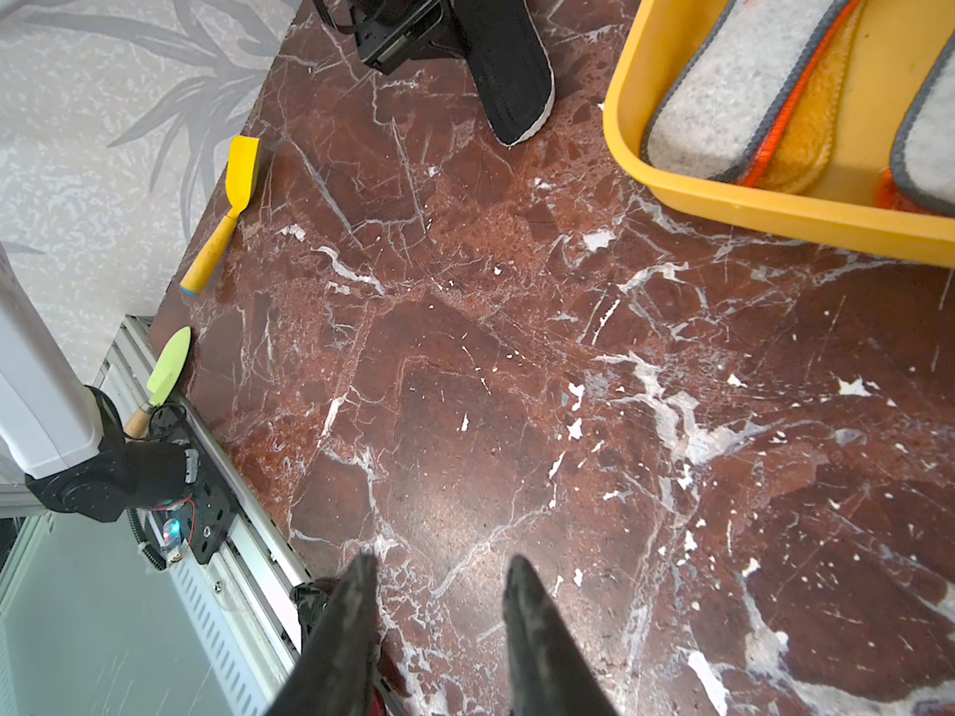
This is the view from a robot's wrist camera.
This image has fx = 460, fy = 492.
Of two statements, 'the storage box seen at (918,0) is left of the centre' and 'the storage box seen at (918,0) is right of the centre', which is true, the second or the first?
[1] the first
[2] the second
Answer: 2
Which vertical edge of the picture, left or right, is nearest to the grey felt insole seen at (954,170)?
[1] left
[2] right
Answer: 2
